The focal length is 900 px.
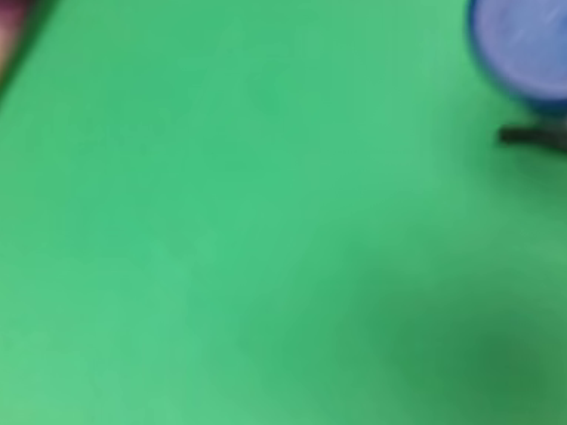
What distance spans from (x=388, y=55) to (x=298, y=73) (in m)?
0.061

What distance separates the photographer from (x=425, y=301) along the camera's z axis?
21.15 inches

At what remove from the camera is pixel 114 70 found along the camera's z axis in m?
0.510

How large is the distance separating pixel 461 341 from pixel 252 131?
0.174 m

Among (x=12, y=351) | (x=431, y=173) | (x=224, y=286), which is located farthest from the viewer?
(x=431, y=173)

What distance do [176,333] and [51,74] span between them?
161 mm

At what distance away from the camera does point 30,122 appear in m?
0.490

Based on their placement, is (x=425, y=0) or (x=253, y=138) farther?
(x=425, y=0)

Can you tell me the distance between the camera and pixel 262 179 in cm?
52.3

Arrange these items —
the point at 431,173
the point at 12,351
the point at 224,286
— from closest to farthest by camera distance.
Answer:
1. the point at 12,351
2. the point at 224,286
3. the point at 431,173

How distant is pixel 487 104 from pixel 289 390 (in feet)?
0.731

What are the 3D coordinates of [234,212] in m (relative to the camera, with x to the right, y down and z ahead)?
(-0.028, 0.000, 0.514)

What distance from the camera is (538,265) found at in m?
0.564

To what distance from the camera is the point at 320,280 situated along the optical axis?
0.520 m

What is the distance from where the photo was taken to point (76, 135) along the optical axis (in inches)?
19.51

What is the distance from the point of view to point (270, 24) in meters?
0.545

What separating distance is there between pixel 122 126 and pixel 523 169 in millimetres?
253

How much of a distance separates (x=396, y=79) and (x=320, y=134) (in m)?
0.063

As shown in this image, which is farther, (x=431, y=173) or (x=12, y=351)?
(x=431, y=173)

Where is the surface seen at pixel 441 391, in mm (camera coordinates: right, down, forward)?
(91, 103, 528)

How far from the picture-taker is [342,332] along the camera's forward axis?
518 mm

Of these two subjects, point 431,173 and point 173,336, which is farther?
point 431,173

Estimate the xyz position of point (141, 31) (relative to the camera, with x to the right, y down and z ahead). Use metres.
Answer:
(-0.083, -0.106, 0.520)
